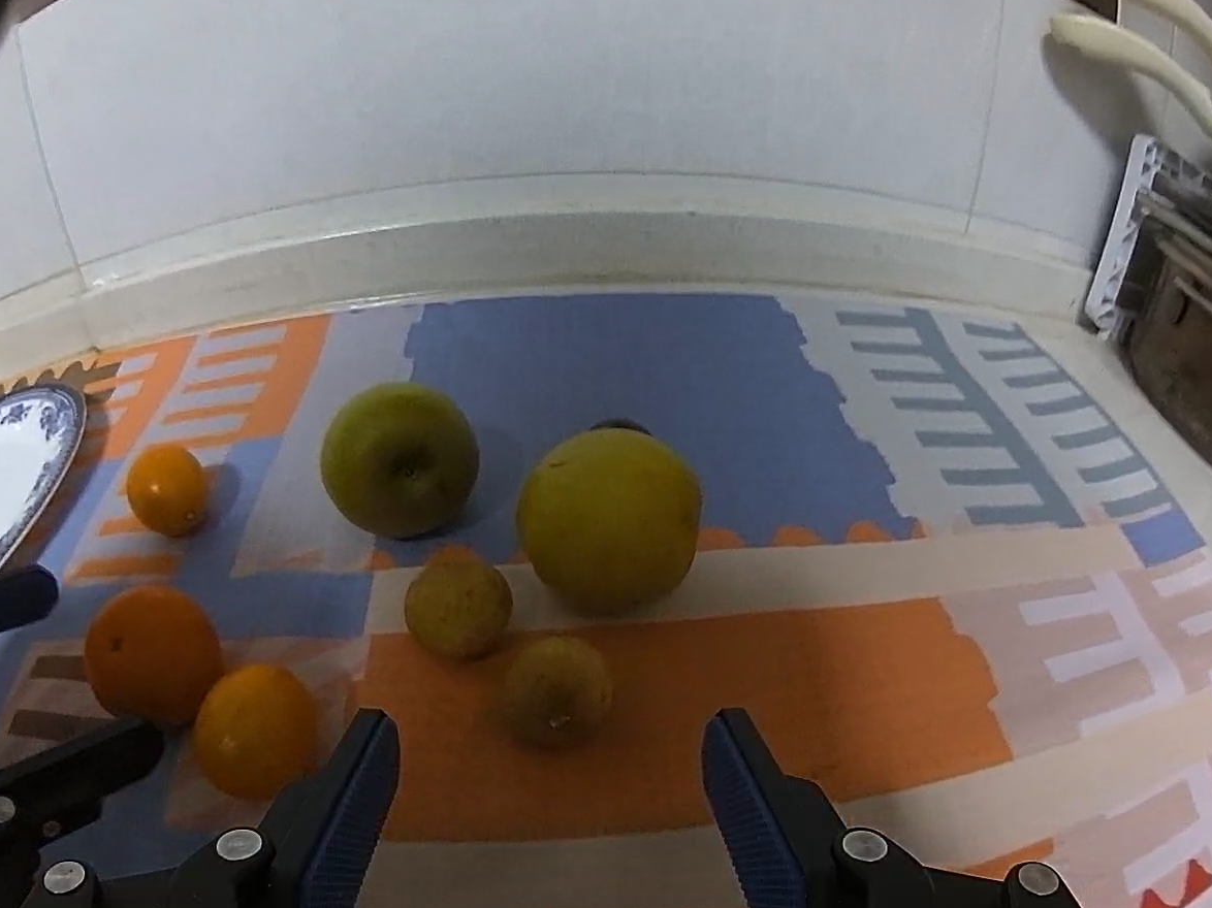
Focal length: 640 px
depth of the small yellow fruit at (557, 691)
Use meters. About 0.140m.
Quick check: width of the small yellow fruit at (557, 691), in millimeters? Roughly 26mm.
